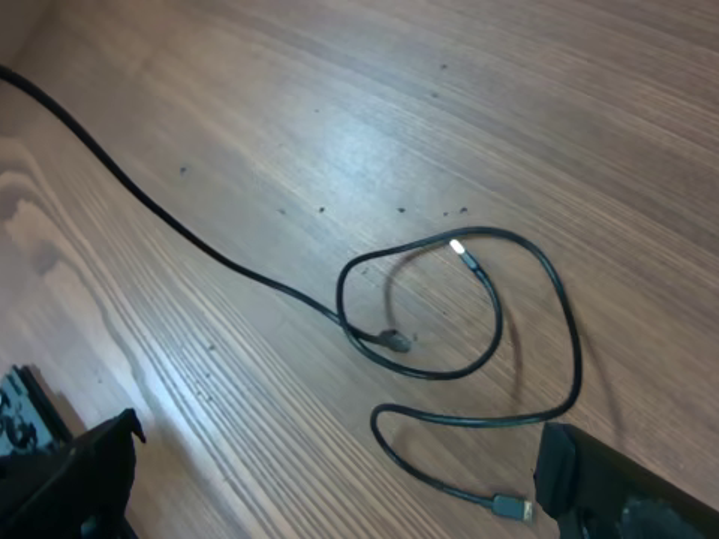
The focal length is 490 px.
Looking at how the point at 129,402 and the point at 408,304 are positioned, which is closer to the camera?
the point at 408,304

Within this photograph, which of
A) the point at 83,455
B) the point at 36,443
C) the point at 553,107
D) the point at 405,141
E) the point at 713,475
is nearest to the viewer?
the point at 83,455

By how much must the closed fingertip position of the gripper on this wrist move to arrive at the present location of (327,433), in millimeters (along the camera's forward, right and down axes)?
(322, -24, 106)

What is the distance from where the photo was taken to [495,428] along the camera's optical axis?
37.3 cm

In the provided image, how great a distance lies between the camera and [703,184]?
14.23 inches

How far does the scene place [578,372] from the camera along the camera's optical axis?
361 mm

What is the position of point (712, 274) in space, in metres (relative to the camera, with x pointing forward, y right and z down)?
(0.347, 0.248, 0.004)

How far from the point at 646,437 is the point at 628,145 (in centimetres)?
21.8

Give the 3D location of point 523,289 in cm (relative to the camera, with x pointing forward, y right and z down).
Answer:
(38.8, 12.9, 1.6)

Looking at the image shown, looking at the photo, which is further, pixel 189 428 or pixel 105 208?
pixel 105 208

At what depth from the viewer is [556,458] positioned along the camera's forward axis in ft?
0.302

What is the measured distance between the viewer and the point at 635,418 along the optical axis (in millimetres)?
343

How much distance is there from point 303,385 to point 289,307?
0.240ft

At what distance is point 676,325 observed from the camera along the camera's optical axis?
348mm

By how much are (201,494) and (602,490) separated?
0.450 m

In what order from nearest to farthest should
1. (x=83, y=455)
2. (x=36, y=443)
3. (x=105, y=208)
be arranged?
(x=83, y=455), (x=36, y=443), (x=105, y=208)

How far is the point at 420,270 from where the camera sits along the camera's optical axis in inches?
16.57

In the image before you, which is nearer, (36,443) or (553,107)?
(553,107)

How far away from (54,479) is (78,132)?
25.53 inches

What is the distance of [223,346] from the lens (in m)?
0.472

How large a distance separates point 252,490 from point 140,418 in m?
0.149

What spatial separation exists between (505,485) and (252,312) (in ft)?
0.871

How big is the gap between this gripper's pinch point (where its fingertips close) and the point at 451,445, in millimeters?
313

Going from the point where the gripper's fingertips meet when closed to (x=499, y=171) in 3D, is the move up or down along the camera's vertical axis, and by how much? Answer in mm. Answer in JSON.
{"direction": "up", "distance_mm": 118}

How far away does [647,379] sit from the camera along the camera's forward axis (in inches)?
13.63

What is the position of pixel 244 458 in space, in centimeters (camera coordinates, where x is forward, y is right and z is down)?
(43.9, -10.5, 17.3)

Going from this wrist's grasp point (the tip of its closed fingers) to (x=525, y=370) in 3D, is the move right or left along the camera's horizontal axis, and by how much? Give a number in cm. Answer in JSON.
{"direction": "right", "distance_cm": 13.0}
